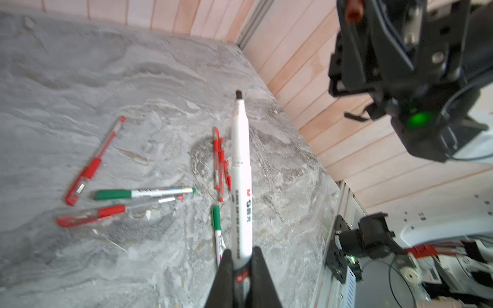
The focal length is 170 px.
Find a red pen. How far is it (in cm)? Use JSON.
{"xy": [88, 172], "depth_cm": 23.4}
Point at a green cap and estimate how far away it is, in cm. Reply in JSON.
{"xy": [106, 194], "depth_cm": 23.5}
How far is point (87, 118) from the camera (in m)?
0.27
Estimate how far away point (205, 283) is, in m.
0.27
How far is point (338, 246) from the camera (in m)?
0.49
